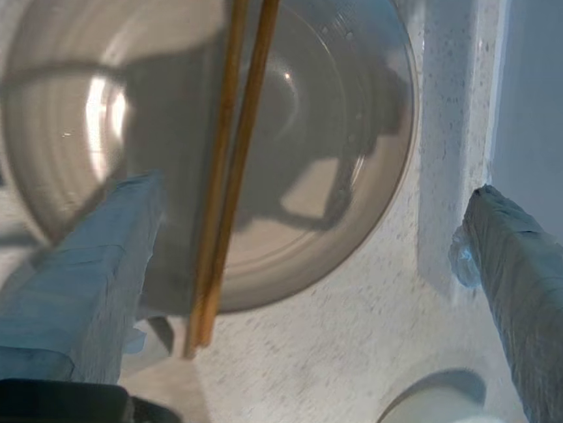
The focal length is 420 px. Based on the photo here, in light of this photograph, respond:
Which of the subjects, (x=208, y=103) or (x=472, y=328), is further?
(x=472, y=328)

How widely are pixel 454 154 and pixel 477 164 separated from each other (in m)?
0.013

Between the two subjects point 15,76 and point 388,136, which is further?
point 388,136

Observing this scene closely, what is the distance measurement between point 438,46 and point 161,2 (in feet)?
0.466

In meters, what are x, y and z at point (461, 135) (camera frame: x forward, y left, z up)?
(0.227, -0.095, 0.040)

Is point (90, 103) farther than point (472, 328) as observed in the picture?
No

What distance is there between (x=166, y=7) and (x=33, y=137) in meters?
0.085

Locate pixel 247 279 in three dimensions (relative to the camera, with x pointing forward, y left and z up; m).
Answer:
(0.244, 0.020, -0.040)

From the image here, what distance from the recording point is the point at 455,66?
0.221 meters

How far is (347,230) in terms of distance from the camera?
0.246m

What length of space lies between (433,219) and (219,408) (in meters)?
0.195

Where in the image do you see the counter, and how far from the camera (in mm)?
(312, 347), 297 mm

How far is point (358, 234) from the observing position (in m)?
0.242

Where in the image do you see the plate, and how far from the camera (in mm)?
(312,143), 235 mm

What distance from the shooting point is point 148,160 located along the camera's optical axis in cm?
21.5

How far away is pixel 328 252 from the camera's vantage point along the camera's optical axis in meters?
0.246

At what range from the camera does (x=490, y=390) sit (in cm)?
37.4

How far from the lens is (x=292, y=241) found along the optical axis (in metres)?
0.250

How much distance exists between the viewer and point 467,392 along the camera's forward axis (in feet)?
1.200
